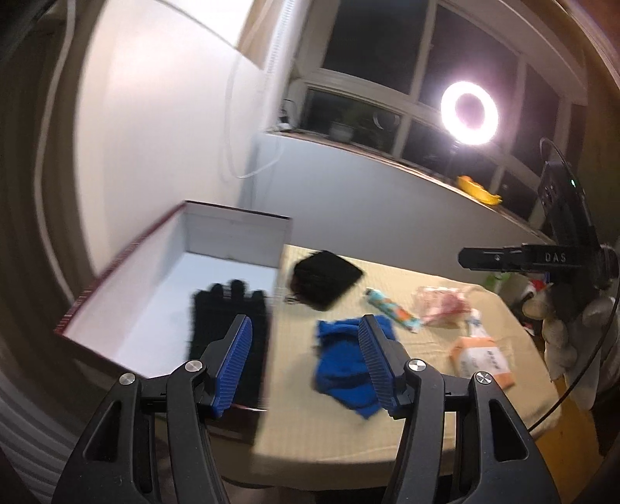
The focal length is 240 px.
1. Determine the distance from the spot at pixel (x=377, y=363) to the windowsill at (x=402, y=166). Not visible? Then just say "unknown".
86.7 centimetres
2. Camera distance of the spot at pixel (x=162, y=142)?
25.0 centimetres
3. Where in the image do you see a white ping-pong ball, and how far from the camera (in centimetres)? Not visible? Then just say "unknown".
unknown
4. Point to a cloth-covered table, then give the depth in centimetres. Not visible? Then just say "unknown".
(x=349, y=419), 21.2 centimetres
